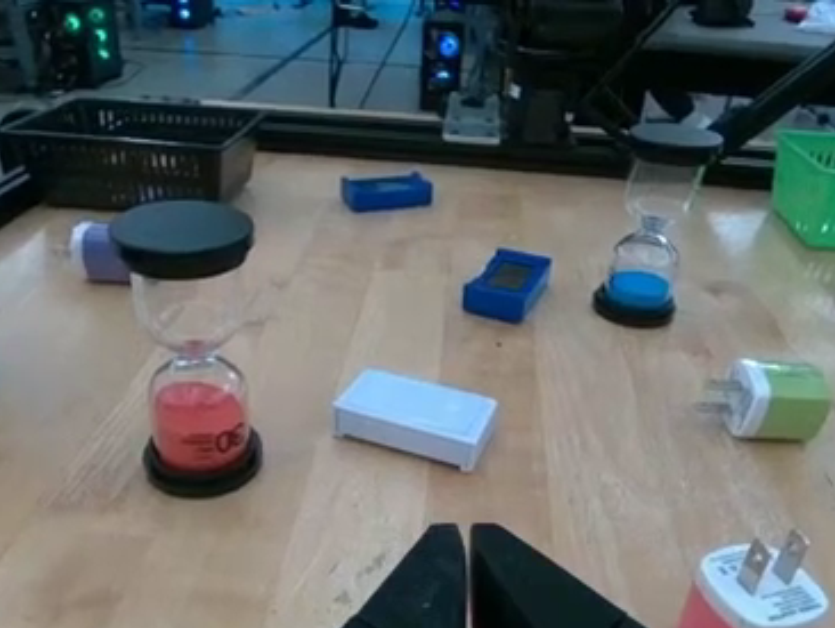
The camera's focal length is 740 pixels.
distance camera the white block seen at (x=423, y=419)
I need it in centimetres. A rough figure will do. 30 centimetres
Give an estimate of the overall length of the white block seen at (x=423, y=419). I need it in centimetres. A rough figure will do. 6 centimetres
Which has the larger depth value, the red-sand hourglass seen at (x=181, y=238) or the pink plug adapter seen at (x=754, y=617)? the red-sand hourglass
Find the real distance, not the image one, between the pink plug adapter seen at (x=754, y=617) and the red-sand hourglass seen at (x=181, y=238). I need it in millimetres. 197 millimetres
